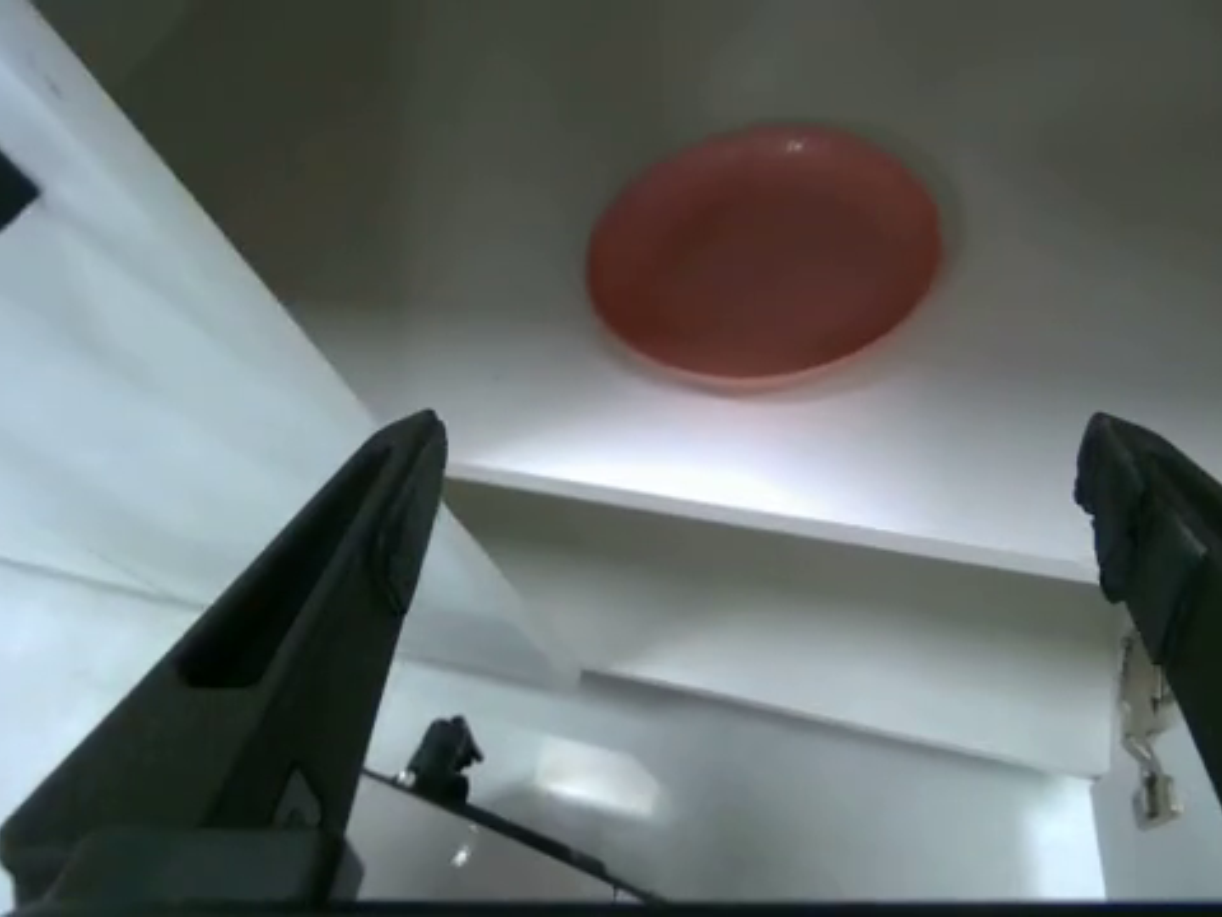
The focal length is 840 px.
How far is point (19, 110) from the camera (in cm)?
21.1
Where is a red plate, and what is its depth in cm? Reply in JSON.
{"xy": [765, 250], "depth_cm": 38.6}
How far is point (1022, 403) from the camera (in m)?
0.327
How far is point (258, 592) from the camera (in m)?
0.087
